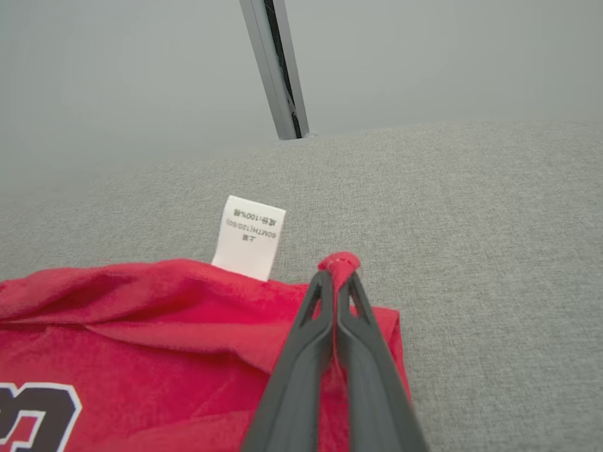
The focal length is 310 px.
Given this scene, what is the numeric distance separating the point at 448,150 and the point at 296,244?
172 millimetres

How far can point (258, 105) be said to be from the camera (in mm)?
619

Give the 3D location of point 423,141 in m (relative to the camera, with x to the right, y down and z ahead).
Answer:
(0.120, -0.083, 0.301)

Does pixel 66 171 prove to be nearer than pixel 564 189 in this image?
No

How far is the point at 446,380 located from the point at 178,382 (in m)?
0.119

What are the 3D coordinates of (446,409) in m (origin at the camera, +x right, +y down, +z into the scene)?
(0.060, 0.076, 0.116)

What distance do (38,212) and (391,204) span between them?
13.06 inches

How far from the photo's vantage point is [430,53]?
533 mm

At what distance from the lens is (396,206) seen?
0.219 metres

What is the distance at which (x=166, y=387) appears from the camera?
0.451 feet

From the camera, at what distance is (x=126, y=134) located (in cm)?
67.2

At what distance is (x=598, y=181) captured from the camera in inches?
8.09

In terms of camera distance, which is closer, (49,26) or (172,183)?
(172,183)

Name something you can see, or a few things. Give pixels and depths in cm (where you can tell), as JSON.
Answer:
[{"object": "red tuft", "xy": [338, 261]}, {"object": "white care label", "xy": [249, 237], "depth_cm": 13.4}]

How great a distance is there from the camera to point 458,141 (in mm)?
286

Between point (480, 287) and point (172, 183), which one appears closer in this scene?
point (480, 287)

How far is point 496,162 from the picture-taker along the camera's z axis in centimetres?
24.4

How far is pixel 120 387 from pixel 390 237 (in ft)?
0.537
